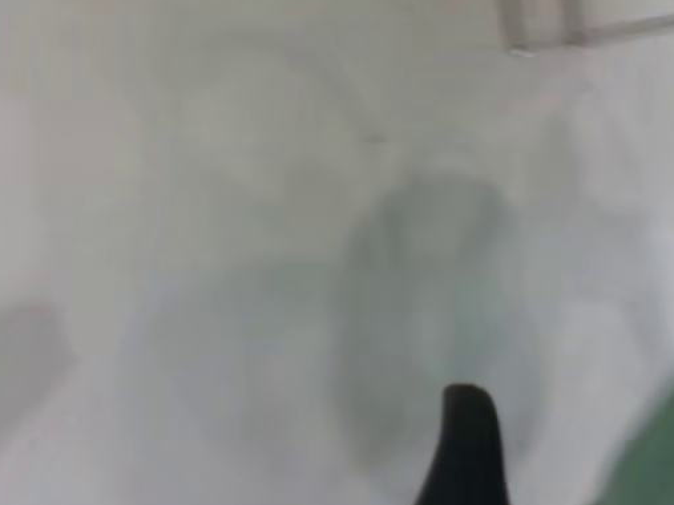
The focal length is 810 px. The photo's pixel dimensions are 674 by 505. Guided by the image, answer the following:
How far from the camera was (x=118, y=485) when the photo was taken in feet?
0.798

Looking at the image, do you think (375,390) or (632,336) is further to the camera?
(632,336)

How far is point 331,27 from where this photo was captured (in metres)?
0.318

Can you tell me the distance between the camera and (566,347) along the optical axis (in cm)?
49.3

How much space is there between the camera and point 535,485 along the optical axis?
1.505ft

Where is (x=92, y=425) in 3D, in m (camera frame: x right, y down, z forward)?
(-0.069, 0.049, 0.236)

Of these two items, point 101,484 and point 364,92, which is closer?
point 101,484

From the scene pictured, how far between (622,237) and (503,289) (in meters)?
0.180

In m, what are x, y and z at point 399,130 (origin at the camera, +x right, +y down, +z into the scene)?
(0.027, -0.053, 0.353)

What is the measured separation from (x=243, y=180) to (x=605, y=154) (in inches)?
13.28

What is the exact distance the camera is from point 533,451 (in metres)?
0.457

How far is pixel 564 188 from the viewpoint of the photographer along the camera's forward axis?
19.20 inches

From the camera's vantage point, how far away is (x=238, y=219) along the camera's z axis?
27.9cm

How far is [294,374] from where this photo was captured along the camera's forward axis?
30.2 cm

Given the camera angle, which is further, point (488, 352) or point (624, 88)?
point (624, 88)

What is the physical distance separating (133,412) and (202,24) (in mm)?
124

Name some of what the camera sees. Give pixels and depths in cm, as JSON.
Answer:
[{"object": "plate rack", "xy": [582, 27], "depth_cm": 51.2}]

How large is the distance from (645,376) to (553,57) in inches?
10.46
